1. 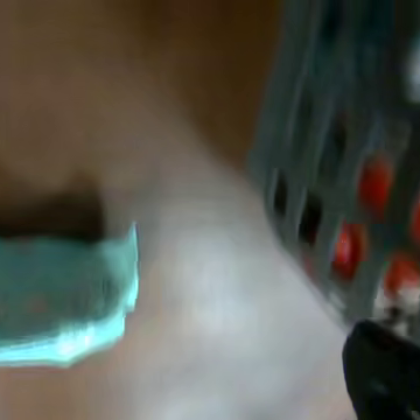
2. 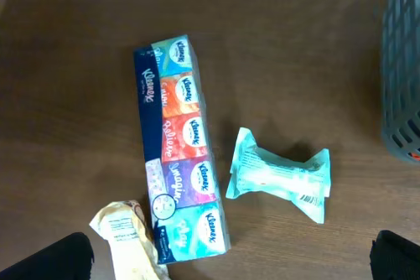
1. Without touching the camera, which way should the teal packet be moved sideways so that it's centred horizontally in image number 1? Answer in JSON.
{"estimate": "right"}
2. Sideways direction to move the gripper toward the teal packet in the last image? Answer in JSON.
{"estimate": "right"}
